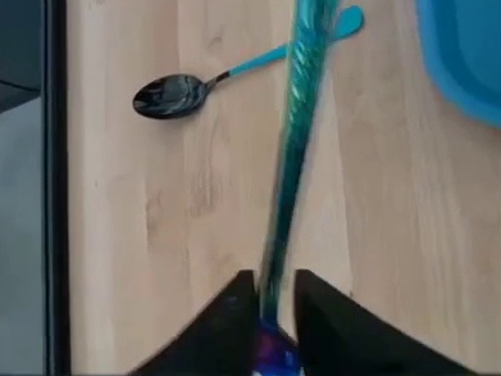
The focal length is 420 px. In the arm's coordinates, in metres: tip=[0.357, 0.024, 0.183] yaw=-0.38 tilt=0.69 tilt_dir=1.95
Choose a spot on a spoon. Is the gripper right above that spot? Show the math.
Spoon: pixel (169, 98)
Where the gripper would land: (400, 285)
Offset right in the picture ≈ -0.175 m
Offset up in the picture ≈ 0.157 m
Picture right, in the arm's axes = (cos(yaw), sin(yaw)) = (cos(-0.38), sin(-0.38)) = (0.929, -0.371)
Picture up, in the arm's axes = (-sin(yaw), cos(yaw)) = (0.371, 0.929)
Move = offset right * picture right + offset up * picture up = -0.175 * (0.929, -0.371) + 0.157 * (0.371, 0.929) = (-0.104, 0.211) m
Goal = tip + move = (0.357, 0.024) + (-0.104, 0.211) = (0.253, 0.235) m
Length of the move = sqrt((-0.104)^2 + 0.211^2) = 0.235 m
Lined up (within 0.02 m)? 0.235 >= 0.02, so no
